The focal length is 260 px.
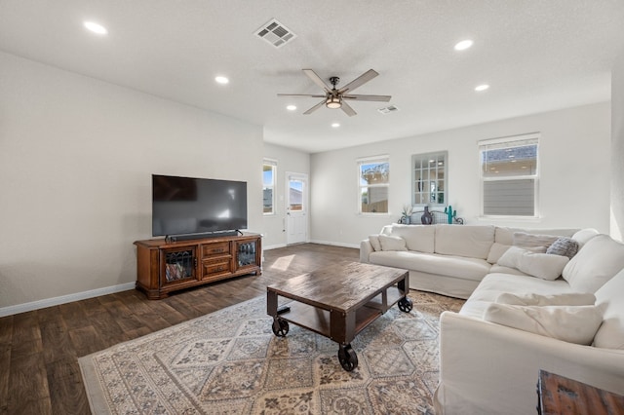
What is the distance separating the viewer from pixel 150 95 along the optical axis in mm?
3676

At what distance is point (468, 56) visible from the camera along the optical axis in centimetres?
272

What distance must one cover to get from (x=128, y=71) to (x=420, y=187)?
555cm

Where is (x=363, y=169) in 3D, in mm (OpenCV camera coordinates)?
(1376, -1009, 6914)

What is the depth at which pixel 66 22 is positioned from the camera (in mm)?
2242

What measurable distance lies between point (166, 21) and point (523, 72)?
3860 millimetres

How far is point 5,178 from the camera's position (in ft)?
8.79

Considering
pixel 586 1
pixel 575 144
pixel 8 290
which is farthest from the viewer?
pixel 575 144

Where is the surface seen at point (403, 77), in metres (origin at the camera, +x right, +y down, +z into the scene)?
(1.13, -1.61, 3.18)

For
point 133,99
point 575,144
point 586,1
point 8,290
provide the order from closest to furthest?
1. point 586,1
2. point 8,290
3. point 133,99
4. point 575,144

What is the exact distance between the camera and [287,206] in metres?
7.10

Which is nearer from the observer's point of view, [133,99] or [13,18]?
[13,18]

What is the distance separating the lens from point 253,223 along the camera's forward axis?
5.00 m

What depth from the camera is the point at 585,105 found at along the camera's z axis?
4133mm

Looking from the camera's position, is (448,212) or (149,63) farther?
(448,212)

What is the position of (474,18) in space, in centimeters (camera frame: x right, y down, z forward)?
(136, -159, 216)

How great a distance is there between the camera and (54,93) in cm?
295

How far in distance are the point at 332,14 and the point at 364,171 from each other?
4.98 m

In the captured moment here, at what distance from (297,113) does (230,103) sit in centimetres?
111

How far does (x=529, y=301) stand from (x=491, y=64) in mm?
2728

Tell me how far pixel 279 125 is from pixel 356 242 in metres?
3.68

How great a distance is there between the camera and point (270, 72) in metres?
3.05

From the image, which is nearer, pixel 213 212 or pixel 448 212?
pixel 213 212
